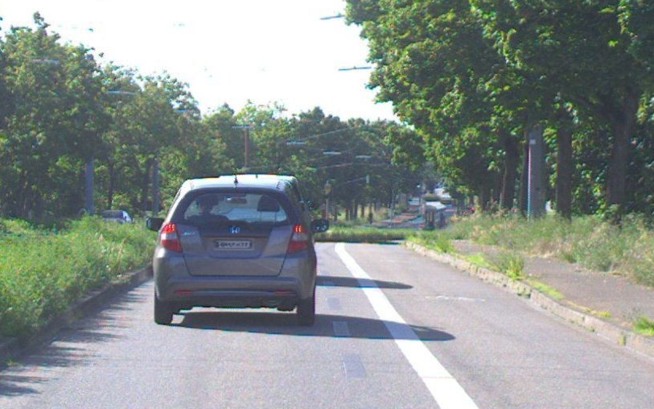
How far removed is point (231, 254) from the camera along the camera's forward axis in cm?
2730

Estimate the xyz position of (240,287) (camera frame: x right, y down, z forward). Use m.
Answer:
(-0.85, 0.81, 27.21)

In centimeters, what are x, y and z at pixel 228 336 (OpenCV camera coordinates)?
(-92, 122, 2584)

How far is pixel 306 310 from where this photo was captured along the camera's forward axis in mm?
27656

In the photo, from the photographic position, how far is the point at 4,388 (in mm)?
18956

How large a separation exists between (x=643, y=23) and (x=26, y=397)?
2579cm

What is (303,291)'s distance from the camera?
27.4 m

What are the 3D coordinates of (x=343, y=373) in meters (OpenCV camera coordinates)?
(0.12, 1.29, 21.14)

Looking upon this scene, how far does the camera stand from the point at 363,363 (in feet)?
73.1

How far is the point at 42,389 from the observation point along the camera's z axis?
62.4 ft

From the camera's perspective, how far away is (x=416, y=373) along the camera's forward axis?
2124 centimetres

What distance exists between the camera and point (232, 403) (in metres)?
17.9

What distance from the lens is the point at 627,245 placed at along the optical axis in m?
46.7
